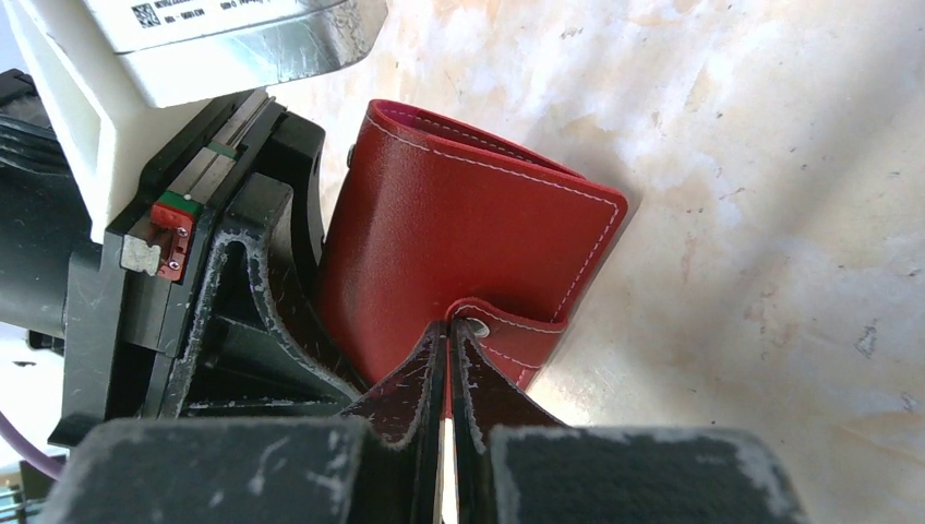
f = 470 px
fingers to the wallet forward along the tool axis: 0.012 meters
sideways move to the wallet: right: 0.007 meters
